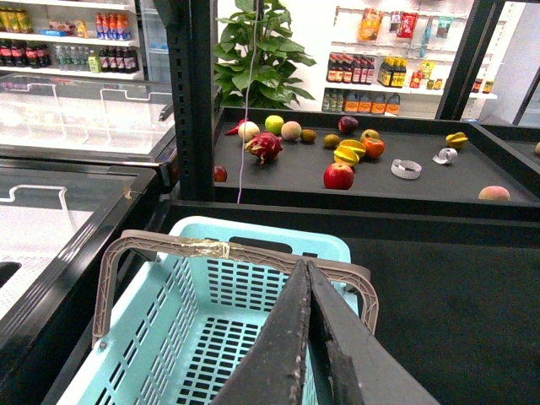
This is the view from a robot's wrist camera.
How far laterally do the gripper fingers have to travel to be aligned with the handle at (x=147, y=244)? Roughly 13.5 centimetres left for the handle at (x=147, y=244).
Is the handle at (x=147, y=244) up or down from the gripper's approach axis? It's down in the gripper's frame.
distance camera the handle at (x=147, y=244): 34.5 centimetres from the camera.
